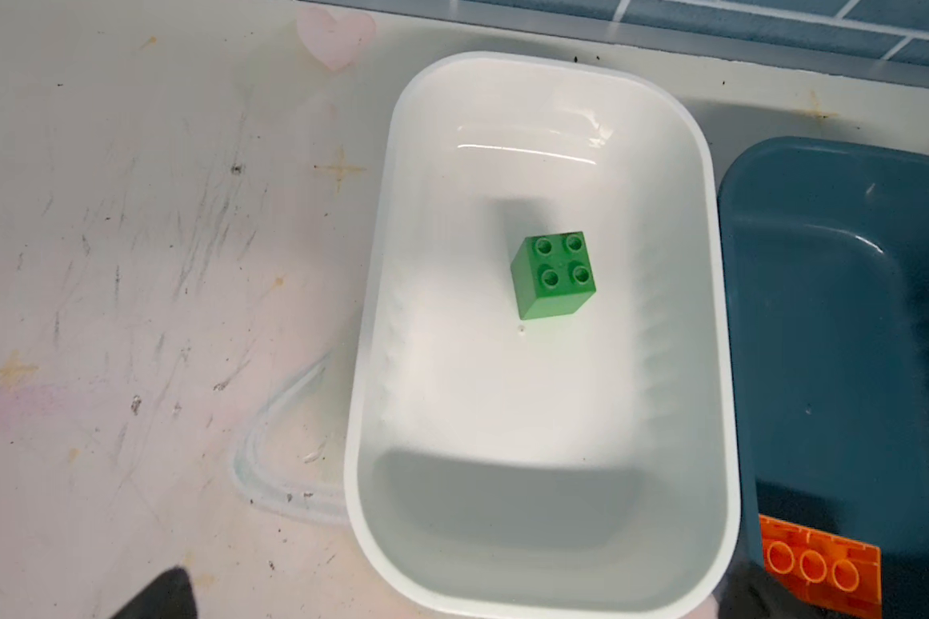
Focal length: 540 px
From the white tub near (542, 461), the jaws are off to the left as seen in the photo.
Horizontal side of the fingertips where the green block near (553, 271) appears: right
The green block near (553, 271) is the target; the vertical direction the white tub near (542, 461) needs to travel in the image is up.
